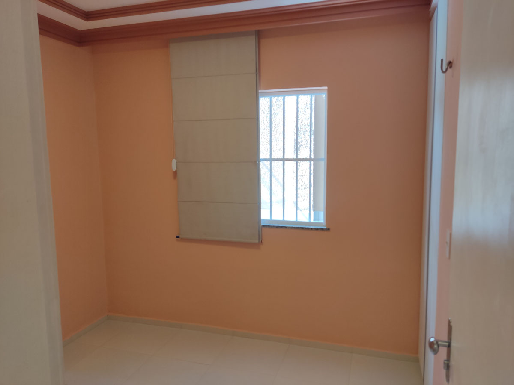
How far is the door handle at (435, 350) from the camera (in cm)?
99.0
